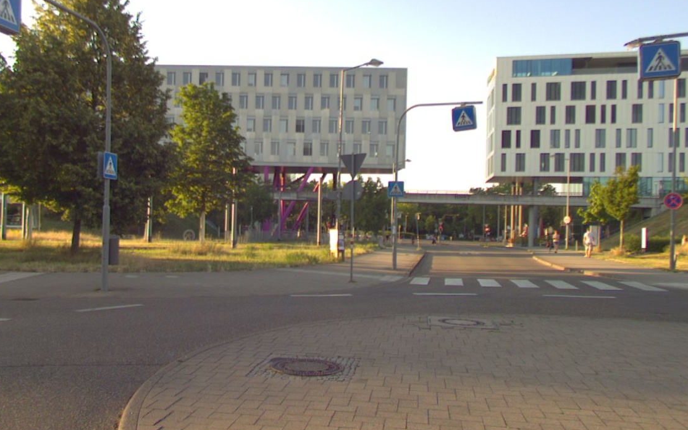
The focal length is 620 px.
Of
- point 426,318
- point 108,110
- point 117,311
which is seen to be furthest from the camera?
point 108,110

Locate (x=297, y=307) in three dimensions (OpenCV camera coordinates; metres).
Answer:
(-0.92, 1.75, 12.00)

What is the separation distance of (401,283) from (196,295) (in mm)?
7017

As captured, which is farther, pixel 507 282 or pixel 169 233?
pixel 169 233

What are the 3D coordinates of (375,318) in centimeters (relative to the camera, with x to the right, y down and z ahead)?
(48, 162, 1020)

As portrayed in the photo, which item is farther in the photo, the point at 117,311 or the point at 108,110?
the point at 108,110

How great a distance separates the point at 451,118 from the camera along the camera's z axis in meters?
23.2

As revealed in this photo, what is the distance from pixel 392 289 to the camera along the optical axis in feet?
54.3

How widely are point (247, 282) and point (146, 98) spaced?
8.27m

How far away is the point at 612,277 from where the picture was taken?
878 inches

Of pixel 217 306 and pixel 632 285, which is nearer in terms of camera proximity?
pixel 217 306

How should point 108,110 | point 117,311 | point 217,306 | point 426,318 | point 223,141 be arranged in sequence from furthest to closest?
point 223,141 → point 108,110 → point 217,306 → point 117,311 → point 426,318

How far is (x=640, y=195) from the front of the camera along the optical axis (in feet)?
132

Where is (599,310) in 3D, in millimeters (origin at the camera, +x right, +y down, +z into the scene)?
(4682, 1723, 12361)

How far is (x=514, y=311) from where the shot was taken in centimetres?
1191

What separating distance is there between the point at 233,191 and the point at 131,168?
10.6 m

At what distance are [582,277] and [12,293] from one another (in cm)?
1763

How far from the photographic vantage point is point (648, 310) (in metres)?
12.5

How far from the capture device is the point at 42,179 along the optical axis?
64.8ft

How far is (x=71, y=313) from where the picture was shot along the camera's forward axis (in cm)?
1043

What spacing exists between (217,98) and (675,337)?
2509cm

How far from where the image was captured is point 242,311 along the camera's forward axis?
35.9ft

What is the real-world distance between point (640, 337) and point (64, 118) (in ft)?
55.2
